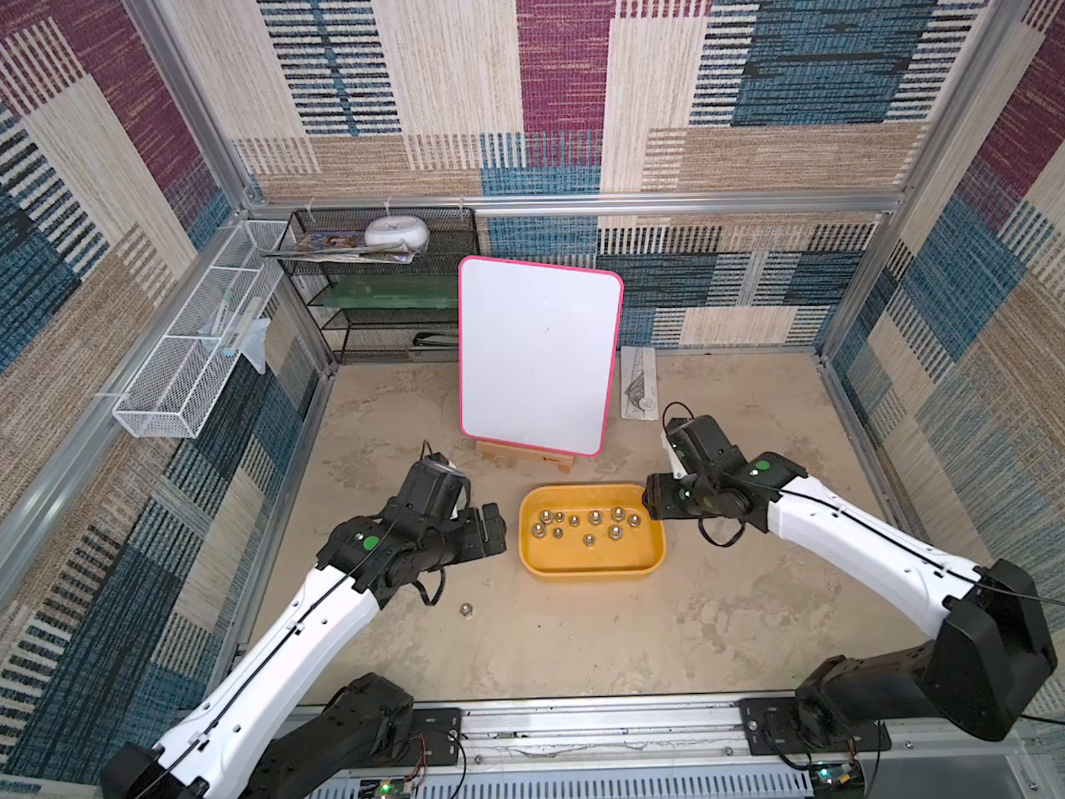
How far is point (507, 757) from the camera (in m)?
0.735
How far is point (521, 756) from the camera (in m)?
0.734
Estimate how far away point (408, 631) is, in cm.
84.7
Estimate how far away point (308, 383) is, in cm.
120.4
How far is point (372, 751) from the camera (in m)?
0.628
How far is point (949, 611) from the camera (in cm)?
42.6
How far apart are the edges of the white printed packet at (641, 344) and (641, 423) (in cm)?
20.9
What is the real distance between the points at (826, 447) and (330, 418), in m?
1.036
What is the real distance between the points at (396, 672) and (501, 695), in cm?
16.9
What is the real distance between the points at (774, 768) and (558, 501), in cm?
50.0
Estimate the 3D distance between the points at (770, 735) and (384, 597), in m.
0.592
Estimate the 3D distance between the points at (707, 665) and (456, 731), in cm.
38.6
